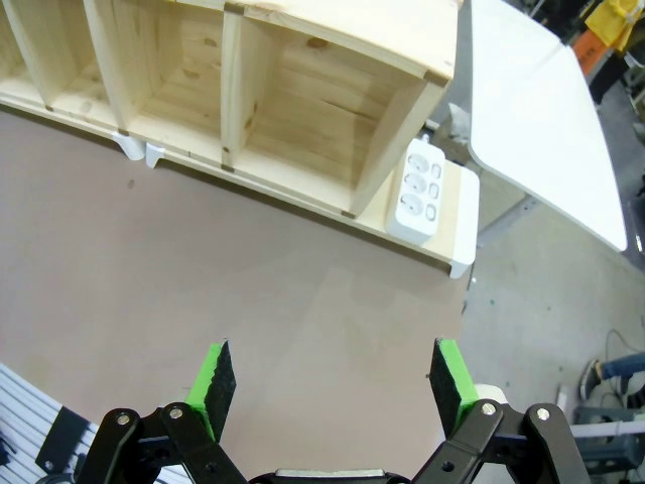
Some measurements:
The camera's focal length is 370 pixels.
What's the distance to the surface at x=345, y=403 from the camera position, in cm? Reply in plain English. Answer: The range from the camera to the surface at x=345, y=403 is 48.2 centimetres.
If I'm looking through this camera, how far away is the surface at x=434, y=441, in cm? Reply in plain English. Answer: From the viewpoint of this photo, the surface at x=434, y=441 is 48.6 centimetres away.
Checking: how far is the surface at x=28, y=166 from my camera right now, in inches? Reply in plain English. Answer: The camera sees the surface at x=28, y=166 at a depth of 19.4 inches.
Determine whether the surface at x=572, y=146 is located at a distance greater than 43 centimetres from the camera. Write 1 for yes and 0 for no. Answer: 1
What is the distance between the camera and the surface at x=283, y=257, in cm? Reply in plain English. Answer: From the viewpoint of this photo, the surface at x=283, y=257 is 54.5 centimetres away.
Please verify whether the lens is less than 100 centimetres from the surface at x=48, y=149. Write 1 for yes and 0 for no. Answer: 1
